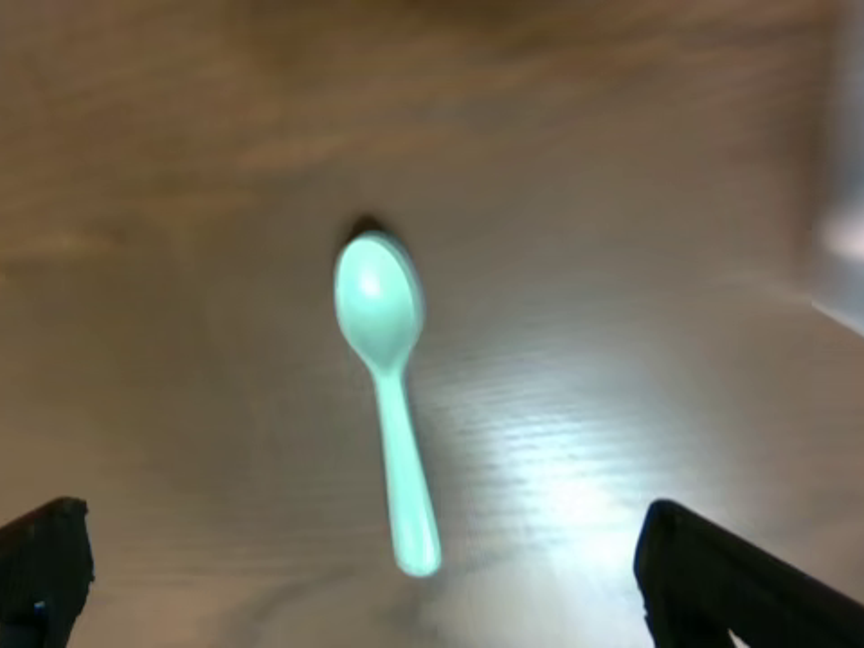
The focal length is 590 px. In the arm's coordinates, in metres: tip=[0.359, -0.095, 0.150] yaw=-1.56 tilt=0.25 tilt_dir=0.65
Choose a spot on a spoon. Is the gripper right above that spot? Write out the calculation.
Spoon: pixel (377, 281)
Where the gripper would land: (408, 316)
Error right in the picture: about -0.014 m
Error up in the picture: about 0.014 m
Picture right, in the arm's axes = (cos(yaw), sin(yaw)) = (cos(-1.56), sin(-1.56)) = (0.011, -1.000)
Picture up, in the arm's axes = (-sin(yaw), cos(yaw)) = (1.000, 0.011)
Move = error right * picture right + error up * picture up = -0.014 * (0.011, -1.000) + 0.014 * (1.000, 0.011) = (0.014, 0.014) m
New position = tip + move = (0.359, -0.095) + (0.014, 0.014) = (0.373, -0.081) m
Length of the move = sqrt(0.014^2 + 0.014^2) = 0.01980 m
Lined up (within 0.02 m)? 0.01980 < 0.02, so yes
